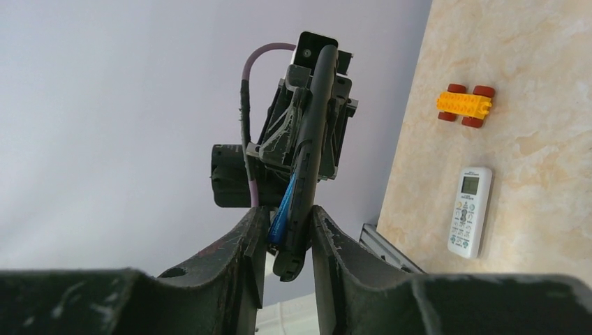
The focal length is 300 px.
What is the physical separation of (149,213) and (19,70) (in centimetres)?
37.6

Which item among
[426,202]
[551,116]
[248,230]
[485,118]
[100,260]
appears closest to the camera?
[248,230]

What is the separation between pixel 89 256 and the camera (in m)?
0.677

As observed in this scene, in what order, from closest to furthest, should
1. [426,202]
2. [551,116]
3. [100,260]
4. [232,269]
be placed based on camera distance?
[232,269]
[551,116]
[426,202]
[100,260]

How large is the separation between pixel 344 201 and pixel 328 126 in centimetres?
59.1

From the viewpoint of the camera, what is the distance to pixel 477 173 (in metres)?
0.429

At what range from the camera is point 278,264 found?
13.8 centimetres

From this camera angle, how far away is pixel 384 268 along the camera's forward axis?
0.075 meters

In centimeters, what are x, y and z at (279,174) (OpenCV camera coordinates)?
(-1.8, 0.6, 33.1)

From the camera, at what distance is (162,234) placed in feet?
2.289

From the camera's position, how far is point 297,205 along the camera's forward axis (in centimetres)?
13.4

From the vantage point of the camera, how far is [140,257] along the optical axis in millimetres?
698

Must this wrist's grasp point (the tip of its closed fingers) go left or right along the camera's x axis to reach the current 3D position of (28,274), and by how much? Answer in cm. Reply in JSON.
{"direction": "left", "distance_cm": 2.6}

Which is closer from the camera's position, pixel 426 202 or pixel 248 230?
pixel 248 230

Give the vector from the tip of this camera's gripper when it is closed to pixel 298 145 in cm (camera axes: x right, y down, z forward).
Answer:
(0.5, -3.3, 0.9)

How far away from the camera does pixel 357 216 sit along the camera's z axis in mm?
780

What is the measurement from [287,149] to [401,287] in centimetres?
19.1

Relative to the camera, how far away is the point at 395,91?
736 mm

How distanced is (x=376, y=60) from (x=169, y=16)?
0.466 meters

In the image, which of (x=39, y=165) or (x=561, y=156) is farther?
(x=39, y=165)

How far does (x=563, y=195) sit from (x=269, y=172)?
0.328 m

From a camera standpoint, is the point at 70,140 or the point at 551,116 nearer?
the point at 551,116

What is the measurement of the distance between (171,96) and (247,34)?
0.213 metres

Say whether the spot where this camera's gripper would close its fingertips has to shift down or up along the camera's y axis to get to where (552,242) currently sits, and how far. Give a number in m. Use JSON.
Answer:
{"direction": "down", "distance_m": 0.061}

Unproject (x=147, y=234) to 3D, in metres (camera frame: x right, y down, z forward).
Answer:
(-0.342, 0.150, 0.692)

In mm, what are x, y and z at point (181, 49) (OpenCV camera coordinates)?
(-243, -254, 637)

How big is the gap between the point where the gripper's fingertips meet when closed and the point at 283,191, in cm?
20.7
